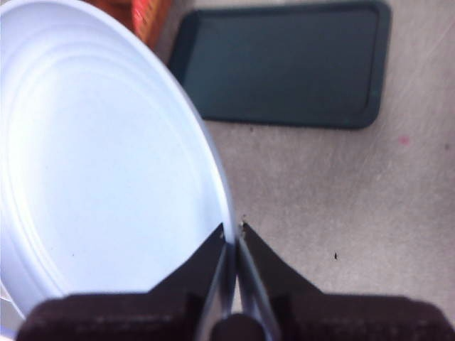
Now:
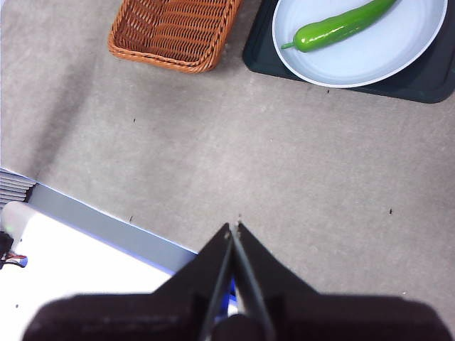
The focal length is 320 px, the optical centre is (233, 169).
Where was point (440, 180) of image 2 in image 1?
[381, 212]
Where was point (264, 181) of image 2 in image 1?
hidden
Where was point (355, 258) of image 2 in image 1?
hidden
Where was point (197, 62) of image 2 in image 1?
hidden
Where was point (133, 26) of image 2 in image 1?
hidden
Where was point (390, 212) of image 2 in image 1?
[335, 256]
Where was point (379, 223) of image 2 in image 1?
[325, 272]
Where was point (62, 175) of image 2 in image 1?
out of view
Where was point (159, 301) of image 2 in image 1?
on the gripper
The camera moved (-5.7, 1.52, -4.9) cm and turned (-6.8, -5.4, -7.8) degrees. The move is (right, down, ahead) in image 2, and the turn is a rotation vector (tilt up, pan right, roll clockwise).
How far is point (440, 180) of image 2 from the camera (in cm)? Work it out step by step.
In image 1: (381, 212)
Lens distortion: small
Without the rotation = (381, 212) rotated by (6.8, 5.4, 7.8) degrees = (412, 197)
Parallax in x = 412 - 440 = -28 px
Pixels from centre = 412 - 233 = 179 px
Depth = (focal length · move right - pixels from centre · move ahead) / parallax = (320 · (-5.7) - 179 · (-4.9)) / (-28) = (-1824 - (-877.1)) / (-28) = -946.9 / (-28) = 33.8 cm
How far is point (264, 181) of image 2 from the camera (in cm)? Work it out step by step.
In image 1: hidden, so can't triangulate
Depth by eye ≈ 41.4 cm
